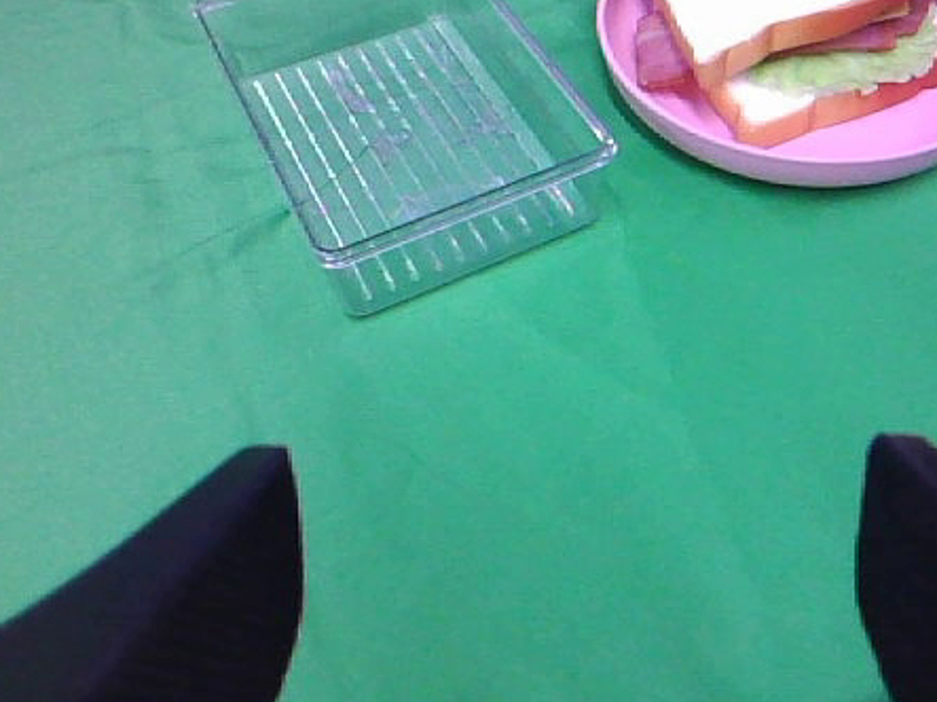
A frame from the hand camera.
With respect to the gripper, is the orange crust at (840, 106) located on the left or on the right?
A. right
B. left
A
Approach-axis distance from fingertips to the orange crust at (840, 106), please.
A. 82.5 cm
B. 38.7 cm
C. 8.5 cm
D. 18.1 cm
B
